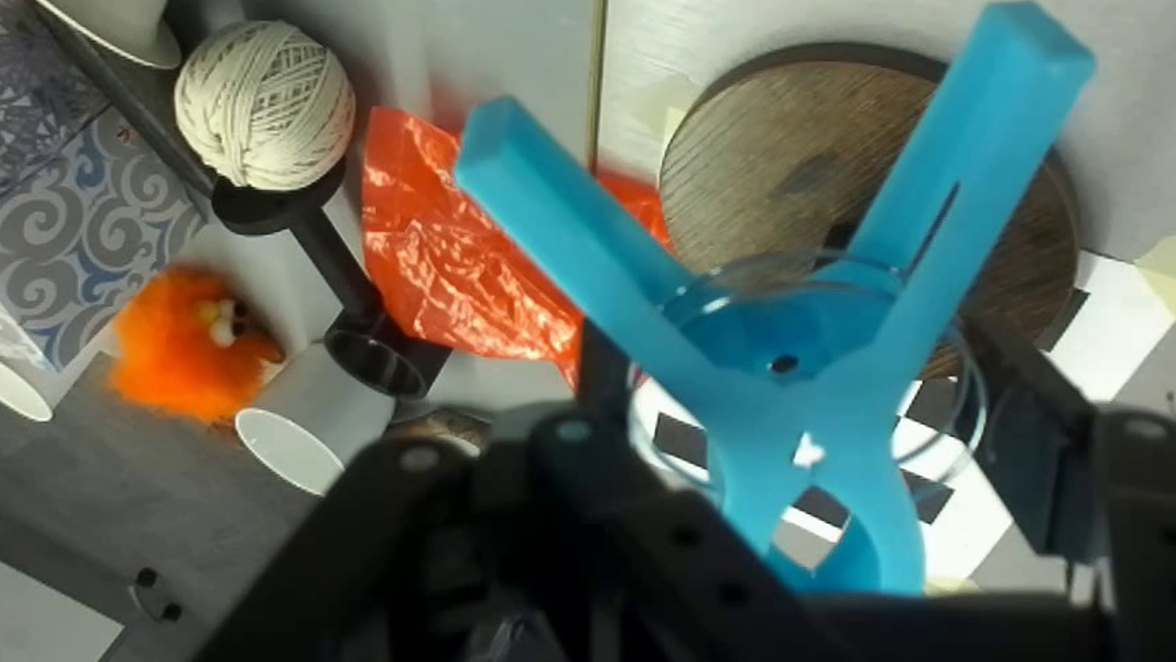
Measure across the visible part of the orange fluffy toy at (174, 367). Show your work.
True size ~ 10.0 cm
Opposite edges: (138, 405), (239, 299)
Size in the image = sqrt((239 - 138)**2 + (405 - 299)**2) = 146 px
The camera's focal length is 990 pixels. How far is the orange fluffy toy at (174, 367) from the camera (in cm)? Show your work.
Distance from the camera = focal length * true size / size in the image = 990 * 10.0 / 146 = 67.8 cm
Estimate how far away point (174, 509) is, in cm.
394.8
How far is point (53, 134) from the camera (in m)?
0.509
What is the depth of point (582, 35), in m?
0.402
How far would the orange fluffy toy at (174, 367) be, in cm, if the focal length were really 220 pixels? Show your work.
Distance from the camera = focal length * true size / size in the image = 220 * 10.0 / 146 = 15.1 cm
